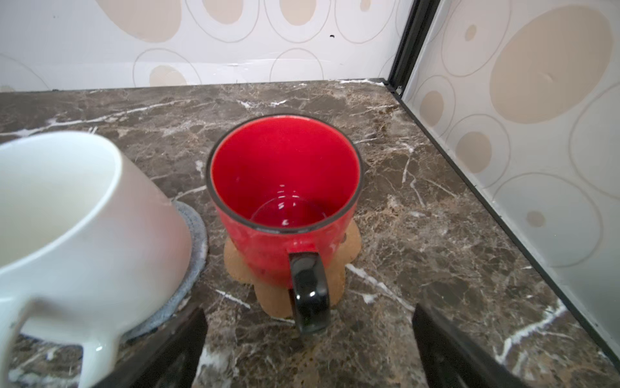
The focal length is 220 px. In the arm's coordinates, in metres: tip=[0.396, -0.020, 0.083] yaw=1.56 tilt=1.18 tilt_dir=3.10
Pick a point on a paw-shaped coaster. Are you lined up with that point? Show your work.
Paw-shaped coaster: pixel (272, 295)
Where the gripper would land if lowered straight down: (307, 316)
Error right in the image ≈ -0.022 m
Error up in the image ≈ 0.029 m
Image right, in the arm's axes = (cos(yaw), sin(yaw)) = (cos(1.56), sin(1.56)) = (0.011, 1.000)
Image up, in the arm's axes = (-sin(yaw), cos(yaw)) = (-1.000, 0.011)
Move = error right × image right + error up × image up = -0.022 × (0.011, 1.000) + 0.029 × (-1.000, 0.011) = (-0.029, -0.022) m
Target = tip + move = (0.396, -0.020) + (-0.029, -0.022) = (0.367, -0.042) m
Distance to move = √((-0.029)² + (-0.022)²) = 0.036 m
Lined up (within 0.02 m)? 0.036 ≥ 0.02, so no
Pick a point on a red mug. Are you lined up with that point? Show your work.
Red mug: pixel (285, 165)
Where the gripper would land if lowered straight down: (307, 316)
Error right in the image ≈ -0.016 m
Error up in the image ≈ 0.104 m
Image right, in the arm's axes = (cos(yaw), sin(yaw)) = (cos(1.56), sin(1.56)) = (0.011, 1.000)
Image up, in the arm's axes = (-sin(yaw), cos(yaw)) = (-1.000, 0.011)
Move = error right × image right + error up × image up = -0.016 × (0.011, 1.000) + 0.104 × (-1.000, 0.011) = (-0.104, -0.015) m
Target = tip + move = (0.396, -0.020) + (-0.104, -0.015) = (0.292, -0.035) m
Distance to move = √((-0.104)² + (-0.015)²) = 0.105 m
Lined up (within 0.02 m)? 0.105 ≥ 0.02, so no
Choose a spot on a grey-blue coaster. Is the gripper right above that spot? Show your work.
Grey-blue coaster: pixel (192, 219)
Where the gripper would land if lowered straight down: (307, 316)
Error right in the image ≈ -0.099 m
Error up in the image ≈ 0.088 m
Image right, in the arm's axes = (cos(yaw), sin(yaw)) = (cos(1.56), sin(1.56)) = (0.011, 1.000)
Image up, in the arm's axes = (-sin(yaw), cos(yaw)) = (-1.000, 0.011)
Move = error right × image right + error up × image up = -0.099 × (0.011, 1.000) + 0.088 × (-1.000, 0.011) = (-0.089, -0.098) m
Target = tip + move = (0.396, -0.020) + (-0.089, -0.098) = (0.307, -0.118) m
Distance to move = √((-0.089)² + (-0.098)²) = 0.132 m
Lined up (within 0.02 m)? 0.132 ≥ 0.02, so no
